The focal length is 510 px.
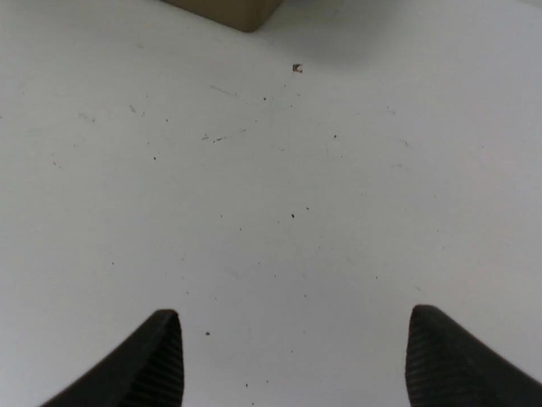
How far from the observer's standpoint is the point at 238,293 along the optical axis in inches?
10.87

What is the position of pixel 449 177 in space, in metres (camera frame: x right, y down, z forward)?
(0.120, -0.018, 0.344)

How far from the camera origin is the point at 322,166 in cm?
33.7

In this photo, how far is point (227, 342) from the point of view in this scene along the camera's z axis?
25.9 centimetres

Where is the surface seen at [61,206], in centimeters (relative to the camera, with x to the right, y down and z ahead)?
(-12.1, 0.2, 29.9)

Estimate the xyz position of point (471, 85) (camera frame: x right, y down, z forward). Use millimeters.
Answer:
(159, -94, 406)

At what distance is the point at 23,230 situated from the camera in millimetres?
286

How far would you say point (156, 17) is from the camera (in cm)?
41.5

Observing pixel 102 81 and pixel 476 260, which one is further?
pixel 102 81

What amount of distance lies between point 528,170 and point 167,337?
0.326 meters

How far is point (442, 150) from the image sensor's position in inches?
14.11

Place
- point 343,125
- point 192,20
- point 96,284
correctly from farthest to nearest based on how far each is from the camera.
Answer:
point 192,20
point 343,125
point 96,284

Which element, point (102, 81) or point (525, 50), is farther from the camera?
point (525, 50)

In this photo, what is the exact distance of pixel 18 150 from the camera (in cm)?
31.9

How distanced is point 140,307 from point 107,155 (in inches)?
4.27

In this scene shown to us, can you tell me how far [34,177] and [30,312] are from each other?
0.289 feet

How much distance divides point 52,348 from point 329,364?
136mm

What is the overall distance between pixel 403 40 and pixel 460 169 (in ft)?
0.467

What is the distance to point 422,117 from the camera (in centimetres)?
37.7

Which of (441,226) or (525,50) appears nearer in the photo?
(441,226)

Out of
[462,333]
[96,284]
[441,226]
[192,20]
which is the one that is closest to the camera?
[462,333]

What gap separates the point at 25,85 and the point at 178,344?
0.304m

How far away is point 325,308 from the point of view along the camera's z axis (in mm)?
276
